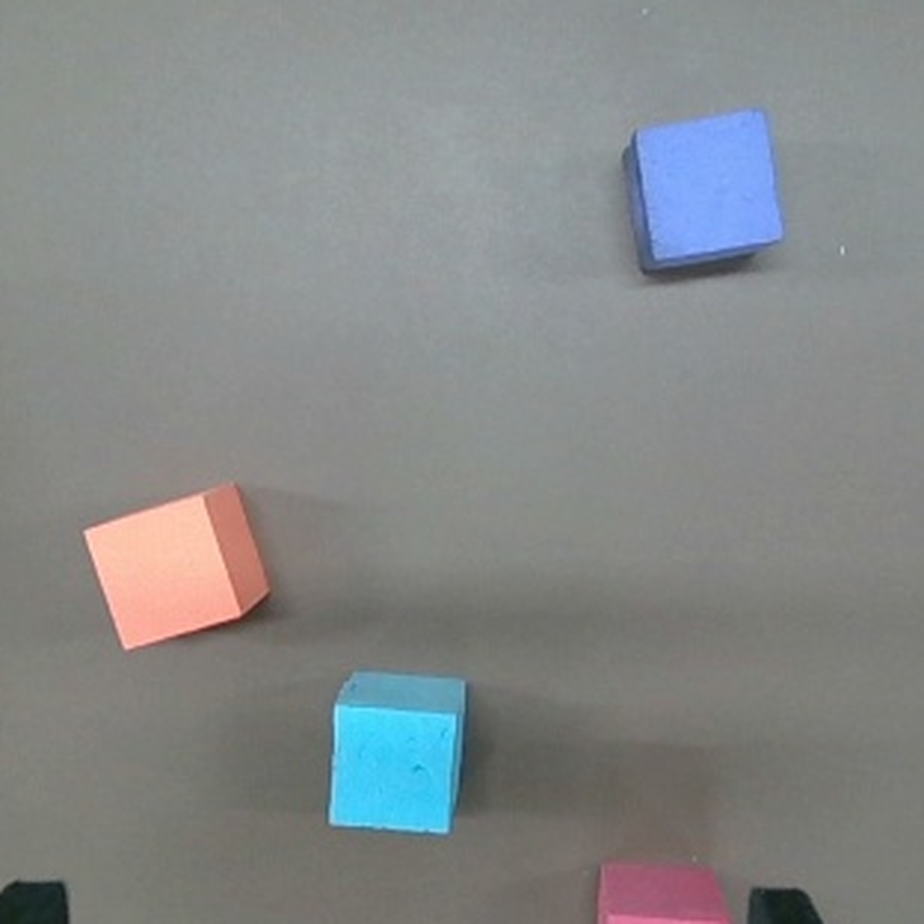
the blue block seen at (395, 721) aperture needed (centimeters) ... 6
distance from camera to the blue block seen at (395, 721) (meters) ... 0.54
